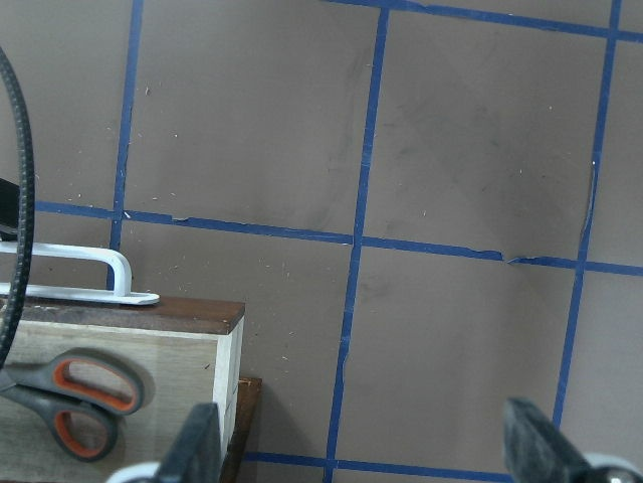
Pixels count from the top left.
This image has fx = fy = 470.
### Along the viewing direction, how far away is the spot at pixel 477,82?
473 mm

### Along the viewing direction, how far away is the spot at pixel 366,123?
472 mm

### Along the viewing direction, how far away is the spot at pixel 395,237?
481 mm

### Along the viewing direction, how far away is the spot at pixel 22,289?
268 mm

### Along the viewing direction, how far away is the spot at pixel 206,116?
467 mm

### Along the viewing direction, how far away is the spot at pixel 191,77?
464 mm

